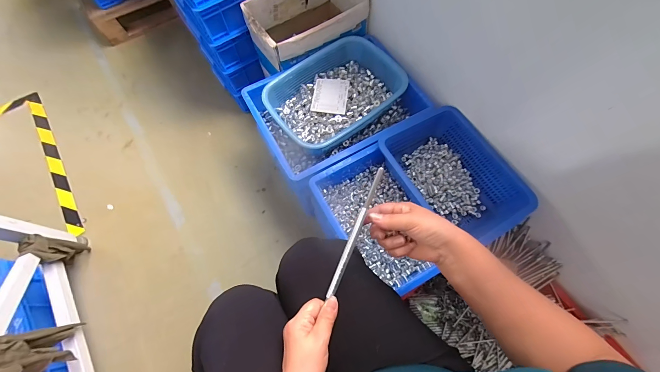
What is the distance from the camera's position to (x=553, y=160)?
57.4 centimetres

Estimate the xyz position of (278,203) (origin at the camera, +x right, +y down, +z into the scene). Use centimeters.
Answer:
(-17.5, 6.1, 94.6)

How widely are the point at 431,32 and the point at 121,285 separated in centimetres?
112.9

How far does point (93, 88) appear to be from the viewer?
3.730 ft

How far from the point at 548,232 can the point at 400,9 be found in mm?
658

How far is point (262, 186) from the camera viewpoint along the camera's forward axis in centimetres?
96.9

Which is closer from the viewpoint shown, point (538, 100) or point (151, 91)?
point (538, 100)

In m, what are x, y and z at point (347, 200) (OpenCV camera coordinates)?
(0.042, 0.034, 0.686)

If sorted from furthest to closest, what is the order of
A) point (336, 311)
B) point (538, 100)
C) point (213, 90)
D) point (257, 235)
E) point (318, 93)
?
point (213, 90), point (257, 235), point (318, 93), point (538, 100), point (336, 311)

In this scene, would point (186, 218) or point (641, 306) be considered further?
point (186, 218)

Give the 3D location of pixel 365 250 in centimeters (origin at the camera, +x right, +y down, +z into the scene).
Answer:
(8.2, 14.9, 64.7)

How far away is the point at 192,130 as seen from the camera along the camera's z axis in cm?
105.9

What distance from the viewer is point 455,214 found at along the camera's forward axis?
2.184 ft

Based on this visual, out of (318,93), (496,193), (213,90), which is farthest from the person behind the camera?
(213,90)

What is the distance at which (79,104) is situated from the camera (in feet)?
3.614

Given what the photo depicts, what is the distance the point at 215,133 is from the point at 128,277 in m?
0.546

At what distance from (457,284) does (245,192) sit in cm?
75.0

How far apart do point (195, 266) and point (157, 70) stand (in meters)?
0.894

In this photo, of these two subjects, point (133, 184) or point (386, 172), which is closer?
point (386, 172)

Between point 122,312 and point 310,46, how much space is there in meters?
0.936

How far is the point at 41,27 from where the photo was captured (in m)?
1.263

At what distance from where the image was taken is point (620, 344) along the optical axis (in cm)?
63.3

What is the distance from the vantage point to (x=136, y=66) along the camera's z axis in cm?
120.5
